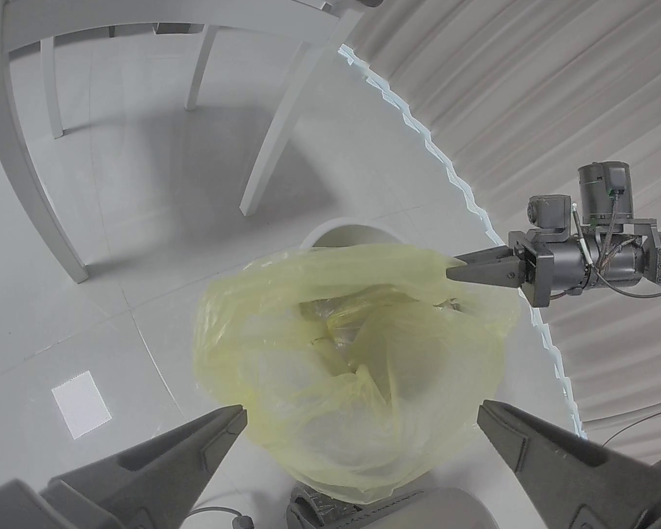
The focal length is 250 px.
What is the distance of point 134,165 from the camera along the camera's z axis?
439mm

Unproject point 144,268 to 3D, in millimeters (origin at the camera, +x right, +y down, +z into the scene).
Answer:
(-315, 2, 376)

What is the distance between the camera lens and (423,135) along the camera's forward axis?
134.5 cm

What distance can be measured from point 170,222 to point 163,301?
0.501 feet

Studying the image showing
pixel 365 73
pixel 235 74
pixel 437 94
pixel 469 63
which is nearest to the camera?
pixel 235 74

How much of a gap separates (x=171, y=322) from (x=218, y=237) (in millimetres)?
182

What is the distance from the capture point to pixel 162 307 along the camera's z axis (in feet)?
1.20

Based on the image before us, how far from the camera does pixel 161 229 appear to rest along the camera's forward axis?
1.376 ft

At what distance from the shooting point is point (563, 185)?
88.8cm

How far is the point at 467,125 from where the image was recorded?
114.8 centimetres

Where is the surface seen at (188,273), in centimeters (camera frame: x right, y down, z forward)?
(-24.7, 1.3, 41.2)

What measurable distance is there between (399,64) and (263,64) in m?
0.90

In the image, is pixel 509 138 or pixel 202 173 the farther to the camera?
pixel 509 138

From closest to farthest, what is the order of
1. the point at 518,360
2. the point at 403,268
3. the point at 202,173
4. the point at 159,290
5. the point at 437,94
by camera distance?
the point at 403,268, the point at 159,290, the point at 202,173, the point at 518,360, the point at 437,94

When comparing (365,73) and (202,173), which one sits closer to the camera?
(202,173)

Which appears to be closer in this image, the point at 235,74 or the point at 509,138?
the point at 235,74

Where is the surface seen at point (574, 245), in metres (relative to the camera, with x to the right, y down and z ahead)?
(0.254, -0.026, 0.194)

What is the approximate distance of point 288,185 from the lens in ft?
2.03

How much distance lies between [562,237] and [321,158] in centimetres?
66.8

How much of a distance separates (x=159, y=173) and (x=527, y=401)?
4.745 ft

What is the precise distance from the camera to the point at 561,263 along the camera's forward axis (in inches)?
7.66

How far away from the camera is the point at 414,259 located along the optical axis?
23.0 centimetres

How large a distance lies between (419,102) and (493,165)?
0.56m
